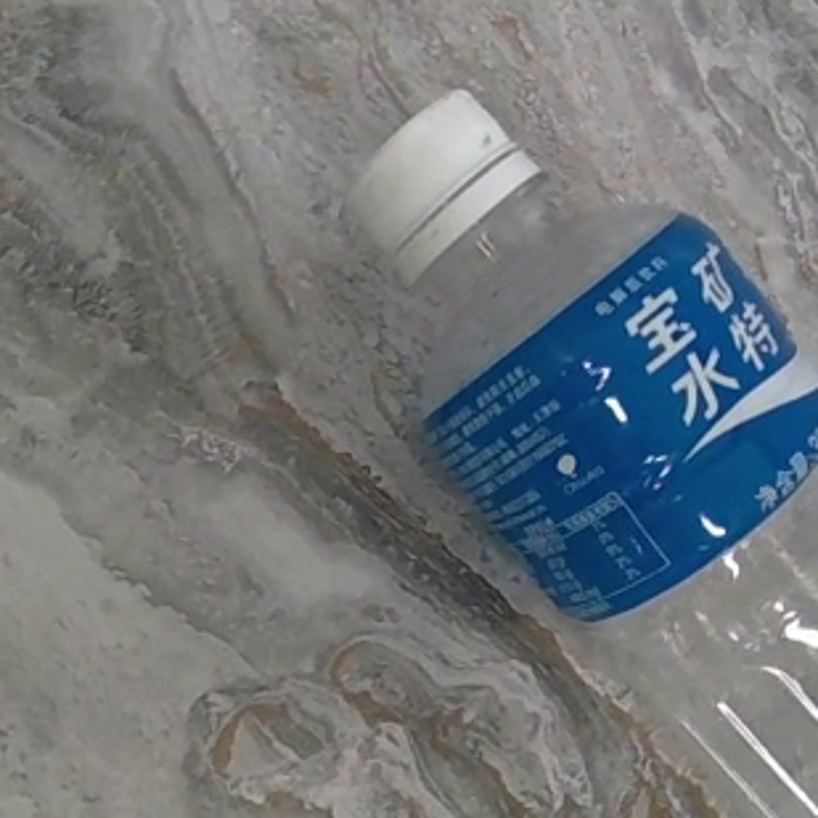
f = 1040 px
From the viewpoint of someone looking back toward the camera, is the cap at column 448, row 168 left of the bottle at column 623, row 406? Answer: no
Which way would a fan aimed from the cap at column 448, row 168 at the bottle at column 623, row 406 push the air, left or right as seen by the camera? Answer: right
